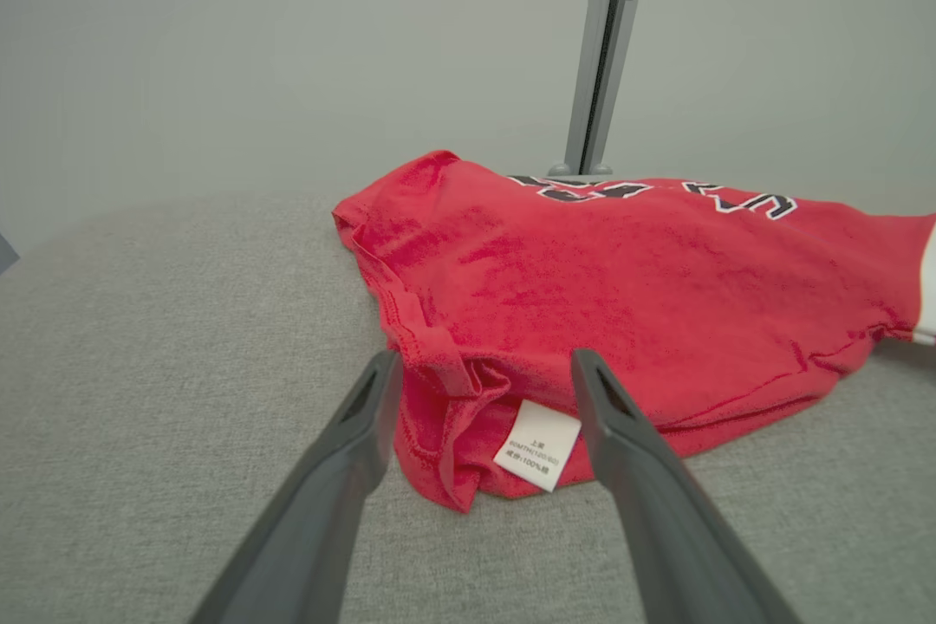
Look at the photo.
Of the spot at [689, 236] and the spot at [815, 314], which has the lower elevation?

The spot at [815, 314]

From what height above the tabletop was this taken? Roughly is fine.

17 cm

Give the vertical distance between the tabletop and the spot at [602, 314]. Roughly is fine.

3 cm

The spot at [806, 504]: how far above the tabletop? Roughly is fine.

0 cm

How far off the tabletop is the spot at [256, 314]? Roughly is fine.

0 cm

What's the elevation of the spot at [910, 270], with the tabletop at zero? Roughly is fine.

4 cm

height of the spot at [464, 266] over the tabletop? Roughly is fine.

4 cm

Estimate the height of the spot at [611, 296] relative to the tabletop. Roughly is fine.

3 cm

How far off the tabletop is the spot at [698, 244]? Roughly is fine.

4 cm

